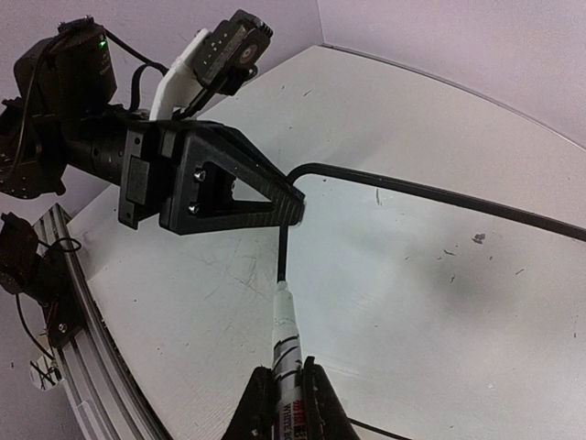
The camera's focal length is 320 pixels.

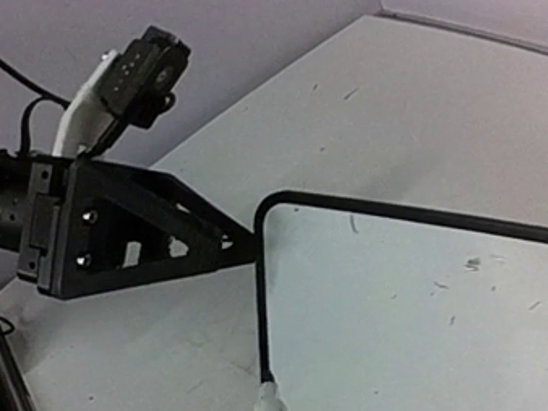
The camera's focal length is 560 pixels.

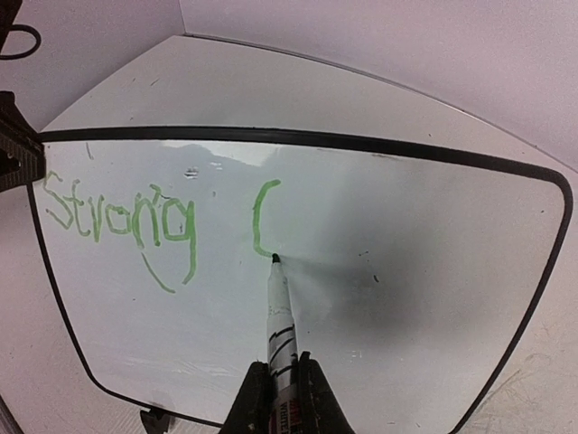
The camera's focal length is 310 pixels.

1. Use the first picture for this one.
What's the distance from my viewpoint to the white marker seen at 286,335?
About 10.4 centimeters
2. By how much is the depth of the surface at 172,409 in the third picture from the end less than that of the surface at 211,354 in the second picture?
18.5 centimeters
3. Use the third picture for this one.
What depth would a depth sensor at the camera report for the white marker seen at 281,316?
About 10.8 centimeters
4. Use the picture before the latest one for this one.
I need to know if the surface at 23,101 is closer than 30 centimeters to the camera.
No
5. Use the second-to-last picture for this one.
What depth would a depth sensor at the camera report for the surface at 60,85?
About 66.0 centimeters
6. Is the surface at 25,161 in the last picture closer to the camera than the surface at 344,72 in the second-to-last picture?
Yes
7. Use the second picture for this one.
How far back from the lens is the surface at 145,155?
About 75.8 centimeters
